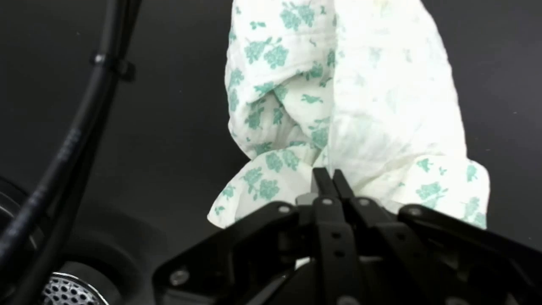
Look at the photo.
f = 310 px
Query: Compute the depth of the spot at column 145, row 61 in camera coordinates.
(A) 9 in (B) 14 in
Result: A
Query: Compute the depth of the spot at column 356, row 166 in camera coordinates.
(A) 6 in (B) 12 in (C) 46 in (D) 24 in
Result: A
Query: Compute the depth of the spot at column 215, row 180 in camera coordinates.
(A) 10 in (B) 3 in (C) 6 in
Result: A
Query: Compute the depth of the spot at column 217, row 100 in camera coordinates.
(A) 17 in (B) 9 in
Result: B
